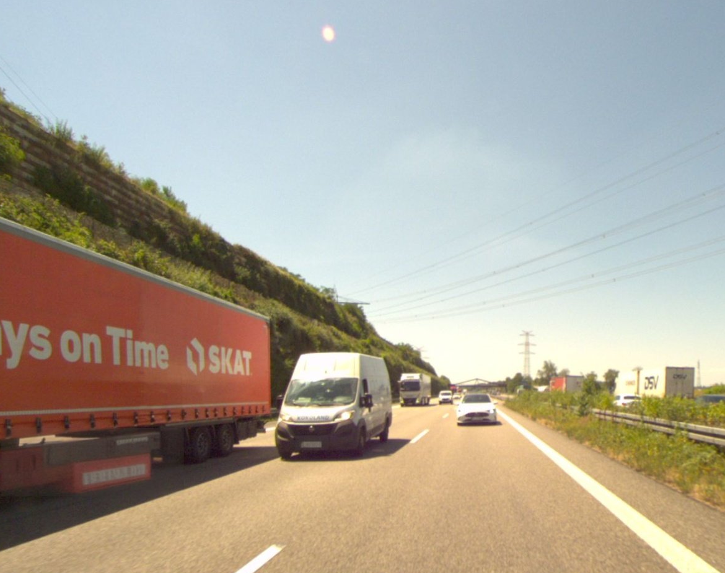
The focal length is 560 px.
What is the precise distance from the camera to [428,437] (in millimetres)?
19852

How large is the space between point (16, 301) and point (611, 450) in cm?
1113

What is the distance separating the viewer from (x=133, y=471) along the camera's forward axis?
1347cm

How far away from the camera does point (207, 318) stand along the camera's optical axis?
14526 millimetres

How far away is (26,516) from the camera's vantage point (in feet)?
29.0

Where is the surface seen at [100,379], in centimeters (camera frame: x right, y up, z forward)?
(-435, -169, 1059)

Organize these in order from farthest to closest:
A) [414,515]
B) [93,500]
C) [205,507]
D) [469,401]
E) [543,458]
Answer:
[469,401] > [543,458] > [93,500] > [205,507] > [414,515]

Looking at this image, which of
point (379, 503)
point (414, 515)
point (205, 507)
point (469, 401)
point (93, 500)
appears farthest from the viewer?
point (469, 401)

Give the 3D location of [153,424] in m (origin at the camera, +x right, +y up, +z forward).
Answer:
(-4.01, -2.79, 11.87)

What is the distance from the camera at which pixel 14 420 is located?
864 cm

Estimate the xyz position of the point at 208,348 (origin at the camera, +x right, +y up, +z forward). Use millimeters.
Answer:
(-3534, -1573, 14454)

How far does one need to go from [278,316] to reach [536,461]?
42226 mm

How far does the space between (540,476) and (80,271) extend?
339 inches

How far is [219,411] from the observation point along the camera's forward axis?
48.0ft

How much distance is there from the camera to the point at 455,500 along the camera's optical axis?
8034 mm

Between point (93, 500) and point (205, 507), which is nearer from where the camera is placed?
point (205, 507)

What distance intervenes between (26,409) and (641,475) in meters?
9.75

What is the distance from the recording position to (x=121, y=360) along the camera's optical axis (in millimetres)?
11200

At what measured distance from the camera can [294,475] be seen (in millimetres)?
11517

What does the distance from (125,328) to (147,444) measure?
96.1 inches

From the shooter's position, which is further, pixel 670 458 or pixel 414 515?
pixel 670 458

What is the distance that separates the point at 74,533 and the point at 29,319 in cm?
330

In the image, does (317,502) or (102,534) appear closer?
(102,534)
